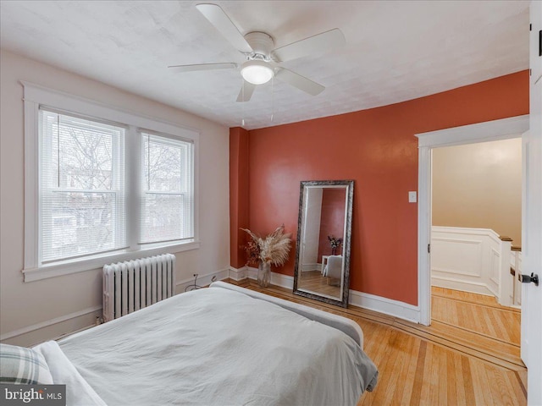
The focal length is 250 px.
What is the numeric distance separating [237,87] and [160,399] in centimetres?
258

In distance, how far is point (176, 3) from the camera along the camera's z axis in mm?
1507

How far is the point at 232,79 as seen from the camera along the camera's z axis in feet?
8.03

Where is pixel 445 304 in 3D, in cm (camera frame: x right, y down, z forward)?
(230, 134, 326)

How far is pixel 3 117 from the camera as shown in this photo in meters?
2.04

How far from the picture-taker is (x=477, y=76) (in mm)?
2334

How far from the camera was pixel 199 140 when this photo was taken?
3.64 m

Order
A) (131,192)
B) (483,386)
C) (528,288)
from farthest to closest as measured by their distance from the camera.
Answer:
(131,192)
(483,386)
(528,288)

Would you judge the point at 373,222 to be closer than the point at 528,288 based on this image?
No

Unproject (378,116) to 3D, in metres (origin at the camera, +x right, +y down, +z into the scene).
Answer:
(1.34, -1.08, 3.09)

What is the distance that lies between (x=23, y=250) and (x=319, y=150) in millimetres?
3402

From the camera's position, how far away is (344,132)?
3.38m

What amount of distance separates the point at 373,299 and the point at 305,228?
128cm

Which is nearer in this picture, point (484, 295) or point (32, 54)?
point (32, 54)

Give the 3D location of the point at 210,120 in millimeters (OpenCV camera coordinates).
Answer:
(-927, -1264, 3799)

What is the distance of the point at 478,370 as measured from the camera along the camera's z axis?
2.03m

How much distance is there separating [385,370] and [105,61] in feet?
11.6

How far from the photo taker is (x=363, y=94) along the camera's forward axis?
2.75m

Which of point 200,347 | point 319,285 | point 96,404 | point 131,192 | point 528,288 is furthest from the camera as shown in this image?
point 319,285

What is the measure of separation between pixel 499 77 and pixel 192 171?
11.7 ft

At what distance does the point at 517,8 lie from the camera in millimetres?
1503

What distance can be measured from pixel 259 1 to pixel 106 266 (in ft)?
8.85
